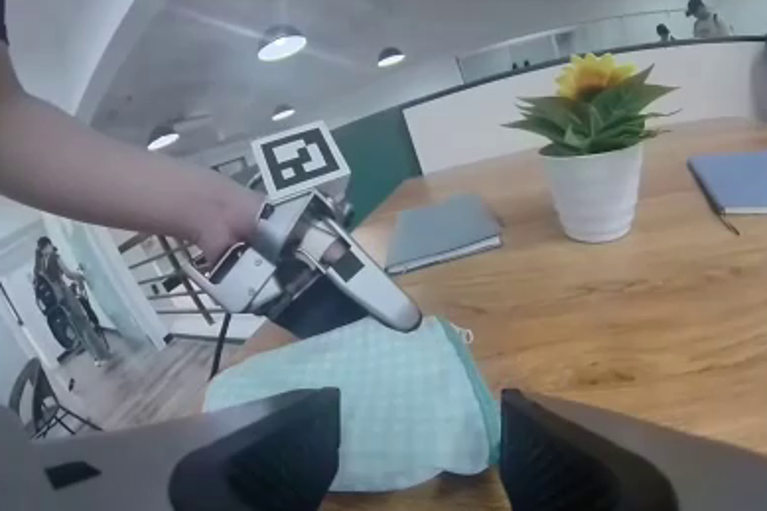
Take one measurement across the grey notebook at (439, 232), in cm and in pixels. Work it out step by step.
Actual size ≈ 15.0 cm
Opposite edges: (390, 246), (493, 217)
Size in pixels = √((493 − 390)² + (246 − 217)²) = 107 px
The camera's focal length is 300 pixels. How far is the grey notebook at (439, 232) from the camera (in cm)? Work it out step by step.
Depth = focal length × actual size / size in pixels = 300 × 15.0 / 107 = 42.1 cm
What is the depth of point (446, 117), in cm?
80.3
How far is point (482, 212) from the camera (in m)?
0.432
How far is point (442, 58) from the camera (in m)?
4.636
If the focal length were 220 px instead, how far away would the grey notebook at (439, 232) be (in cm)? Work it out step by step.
Depth = focal length × actual size / size in pixels = 220 × 15.0 / 107 = 30.8 cm
